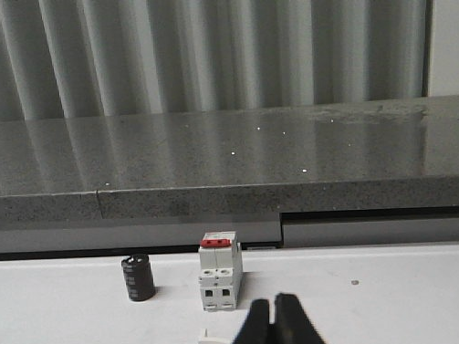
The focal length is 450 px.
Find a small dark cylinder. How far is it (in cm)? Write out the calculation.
Pixel: (135, 265)
Edges: (133, 255), (143, 300)
Span in pixels = sqrt((143 - 133)^2 + (300 - 255)^2) = 46 px
True span: about 5.2 cm
Distance = focal length * true span / span in pixels = 450 * 5.2 / 46 = 50.9 cm
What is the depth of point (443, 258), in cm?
55.0
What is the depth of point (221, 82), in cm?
108.7
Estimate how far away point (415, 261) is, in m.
0.547
